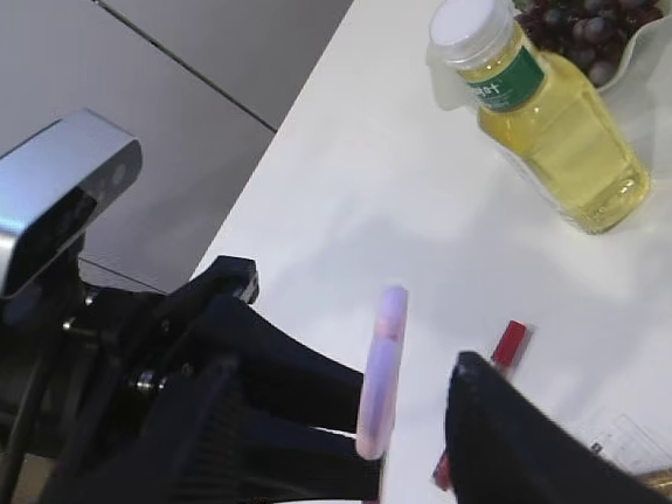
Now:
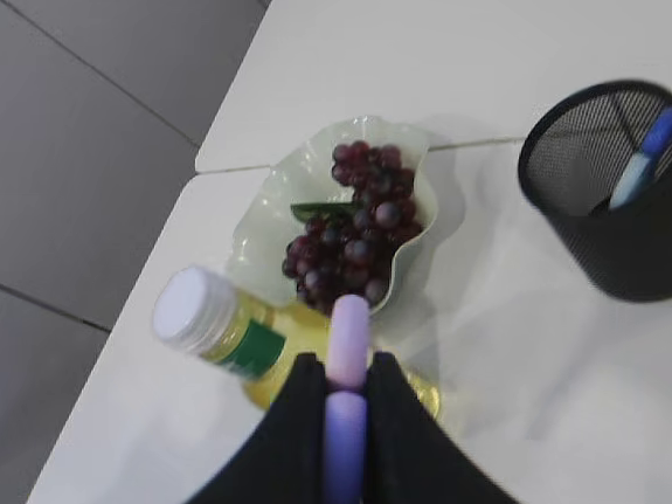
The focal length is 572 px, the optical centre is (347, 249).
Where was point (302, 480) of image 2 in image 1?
on the gripper
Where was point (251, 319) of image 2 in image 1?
[521, 49]
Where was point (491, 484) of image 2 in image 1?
on the gripper
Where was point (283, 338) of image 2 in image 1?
[543, 76]
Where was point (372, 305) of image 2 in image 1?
[596, 86]
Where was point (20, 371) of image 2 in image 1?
[188, 150]
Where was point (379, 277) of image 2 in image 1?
[606, 60]
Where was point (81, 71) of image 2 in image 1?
out of view
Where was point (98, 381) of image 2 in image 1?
[276, 156]
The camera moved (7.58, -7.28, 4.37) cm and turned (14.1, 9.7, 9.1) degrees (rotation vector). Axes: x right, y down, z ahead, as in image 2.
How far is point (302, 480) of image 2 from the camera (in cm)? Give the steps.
Match in image 1: it moves with the camera, so can't triangulate
Depth by eye ~ 7.4 cm
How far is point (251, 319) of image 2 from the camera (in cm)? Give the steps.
Match in image 1: (521, 49)
Lens distortion: small
Without the rotation = (521, 49) rotated by (-14.1, -9.7, -9.1) degrees = (393, 186)
Disparity in x = 393 - 251 = 142 px
Pixels from centre = 393 - 347 = 46 px
Depth = (focal length * move right - pixels from centre * move ahead) / disparity = (572 * 7.58 - 46 * 4.37) / 142 = (4335.76 - 201.02) / 142 = 4134.74 / 142 = 29.1 cm
